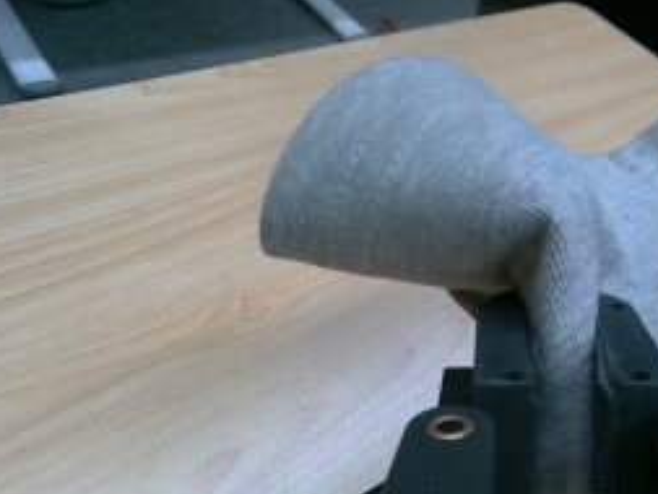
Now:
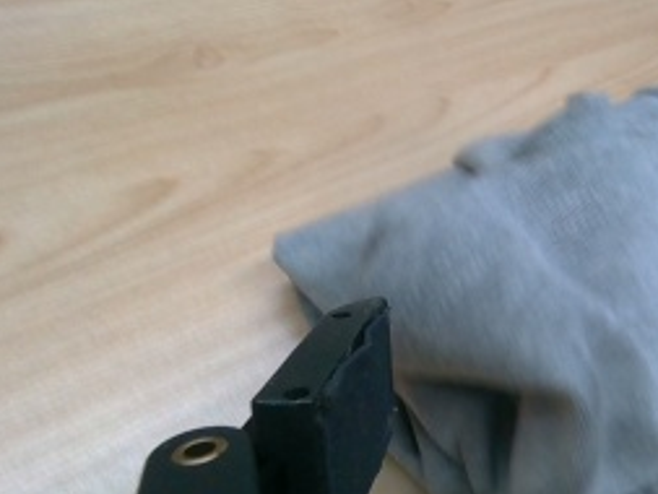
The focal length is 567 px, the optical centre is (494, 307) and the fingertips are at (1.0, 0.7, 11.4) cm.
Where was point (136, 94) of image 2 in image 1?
[194, 360]
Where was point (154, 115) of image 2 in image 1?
[213, 382]
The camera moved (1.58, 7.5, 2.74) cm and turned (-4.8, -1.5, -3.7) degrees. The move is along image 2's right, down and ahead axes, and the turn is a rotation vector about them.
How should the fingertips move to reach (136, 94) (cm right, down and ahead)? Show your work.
In image 1: (194, 360)
Lens distortion: small
Corrected for the turn = (194, 360) rotated by (4.8, 1.5, 3.7) degrees = (212, 293)
Parallax in y = 293 - 94 = 199 px
Pixels from centre = 293 - 307 = -14 px
Depth = (focal length × move down - pixels from centre × move ahead) / parallax = (567 × 7.5 - (-14) × 2.74) / 199 = (4252.5 - (-38.36)) / 199 = 4290.86 / 199 = 21.6 cm
Right of the camera ≈ -13.8 cm
Down from the camera ≈ -8.2 cm
Offset = (right, down, depth) - fingertips = (-13.8, -8.2, 21.6) - (1.0, 0.7, 11.4) = (-14.8, -8.9, 10.2) cm
Between the fingers? no
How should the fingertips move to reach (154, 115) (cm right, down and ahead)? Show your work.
In image 1: (213, 382)
Lens distortion: small
Corrected for the turn = (213, 382) rotated by (4.8, 1.5, 3.7) degrees = (230, 316)
Parallax in y = 316 - 115 = 201 px
Pixels from centre = 316 - 307 = 9 px
Depth = (focal length × move down - pixels from centre × move ahead) / parallax = (567 × 7.5 - 9 × 2.74) / 201 = (4252.5 - 24.66) / 201 = 4227.84 / 201 = 21.0 cm
Right of the camera = (x - centre x) × depth / focal length = (154 - 494) × 21.0 / 567 = -12.6 cm
Down from the camera = (y - centre y) × depth / focal length = (115 - 307) × 21.0 / 567 = -7.1 cm
Offset = (right, down, depth) - fingertips = (-12.6, -7.1, 21.0) - (1.0, 0.7, 11.4) = (-13.6, -7.8, 9.6) cm
Between the fingers? no
